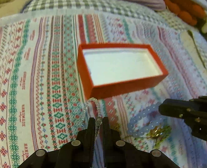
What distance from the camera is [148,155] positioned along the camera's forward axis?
0.06m

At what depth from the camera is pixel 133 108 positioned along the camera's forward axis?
0.806 feet

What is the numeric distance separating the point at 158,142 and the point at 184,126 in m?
0.12

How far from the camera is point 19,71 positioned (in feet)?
0.68

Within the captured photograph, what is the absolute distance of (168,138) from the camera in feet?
0.74

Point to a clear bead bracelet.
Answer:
[91, 102]

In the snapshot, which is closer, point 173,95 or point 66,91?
point 66,91

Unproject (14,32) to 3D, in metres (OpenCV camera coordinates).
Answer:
(-0.292, -0.176, 0.249)

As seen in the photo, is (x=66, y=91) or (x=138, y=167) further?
(x=66, y=91)

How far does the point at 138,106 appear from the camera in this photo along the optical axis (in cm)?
25.1

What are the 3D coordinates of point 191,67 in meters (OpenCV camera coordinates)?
(0.401, -0.081, 0.390)

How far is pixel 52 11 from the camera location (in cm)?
30.3

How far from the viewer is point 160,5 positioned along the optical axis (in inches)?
21.52

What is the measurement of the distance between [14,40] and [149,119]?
1.468ft

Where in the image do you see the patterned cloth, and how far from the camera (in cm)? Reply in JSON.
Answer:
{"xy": [22, 78], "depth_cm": 20.2}

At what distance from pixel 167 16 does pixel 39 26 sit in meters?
0.74

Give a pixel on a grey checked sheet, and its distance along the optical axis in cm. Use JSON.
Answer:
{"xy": [84, 2], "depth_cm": 36.8}

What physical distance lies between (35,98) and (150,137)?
265 mm

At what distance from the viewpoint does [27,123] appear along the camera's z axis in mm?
166

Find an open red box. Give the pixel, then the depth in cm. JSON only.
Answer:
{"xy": [115, 87], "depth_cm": 21.4}

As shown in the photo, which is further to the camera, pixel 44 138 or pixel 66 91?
pixel 66 91
